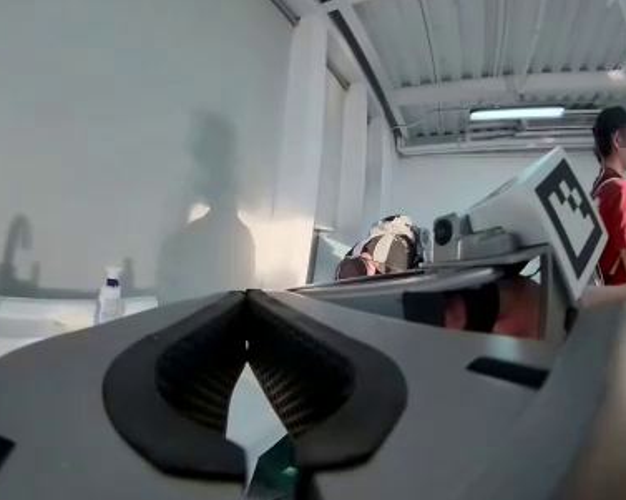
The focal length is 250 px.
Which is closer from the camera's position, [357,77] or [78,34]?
[78,34]

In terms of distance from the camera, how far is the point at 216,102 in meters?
0.82

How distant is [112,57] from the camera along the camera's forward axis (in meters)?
0.42

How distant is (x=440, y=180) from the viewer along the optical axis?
11.248ft

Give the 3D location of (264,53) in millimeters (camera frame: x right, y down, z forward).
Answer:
(-202, -1002, 1015)

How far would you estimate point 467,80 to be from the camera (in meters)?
2.13

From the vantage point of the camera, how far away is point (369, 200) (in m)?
2.70

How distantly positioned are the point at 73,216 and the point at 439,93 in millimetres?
3129

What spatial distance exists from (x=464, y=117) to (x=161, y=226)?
3663 millimetres

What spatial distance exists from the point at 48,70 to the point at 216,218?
78.5 cm

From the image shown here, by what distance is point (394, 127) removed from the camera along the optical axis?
3035 mm

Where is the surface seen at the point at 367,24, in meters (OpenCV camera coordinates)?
(0.554, -1.702, 1.495)

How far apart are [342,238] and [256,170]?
43.96 inches

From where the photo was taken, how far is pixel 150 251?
72.7cm

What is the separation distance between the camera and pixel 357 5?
4.273 ft

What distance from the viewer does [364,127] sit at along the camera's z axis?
6.533ft

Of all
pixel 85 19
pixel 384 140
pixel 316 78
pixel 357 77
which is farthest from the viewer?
pixel 384 140

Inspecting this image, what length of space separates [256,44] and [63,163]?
1066mm

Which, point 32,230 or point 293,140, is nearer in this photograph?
point 32,230

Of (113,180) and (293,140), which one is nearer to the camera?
(113,180)

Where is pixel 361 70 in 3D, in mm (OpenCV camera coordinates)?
(498, -1483, 1824)

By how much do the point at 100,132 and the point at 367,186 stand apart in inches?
100.34

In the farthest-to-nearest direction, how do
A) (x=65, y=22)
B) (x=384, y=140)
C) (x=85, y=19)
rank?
1. (x=384, y=140)
2. (x=85, y=19)
3. (x=65, y=22)
